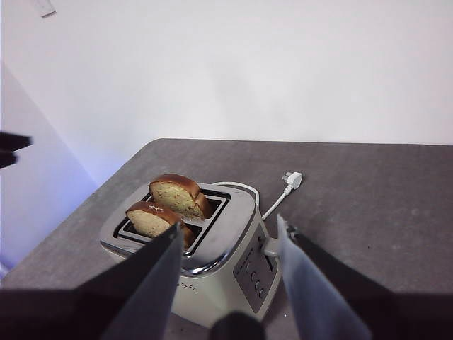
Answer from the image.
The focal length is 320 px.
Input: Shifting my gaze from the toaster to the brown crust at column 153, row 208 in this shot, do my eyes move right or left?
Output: Left.
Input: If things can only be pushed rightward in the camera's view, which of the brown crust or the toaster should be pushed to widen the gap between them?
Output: The toaster.
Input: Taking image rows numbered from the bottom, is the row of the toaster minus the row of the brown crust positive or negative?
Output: Negative.
